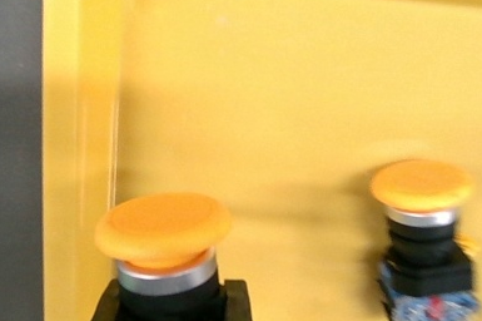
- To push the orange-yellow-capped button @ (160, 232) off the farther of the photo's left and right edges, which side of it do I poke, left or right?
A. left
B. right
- A
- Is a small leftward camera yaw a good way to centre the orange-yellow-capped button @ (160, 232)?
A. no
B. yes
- B
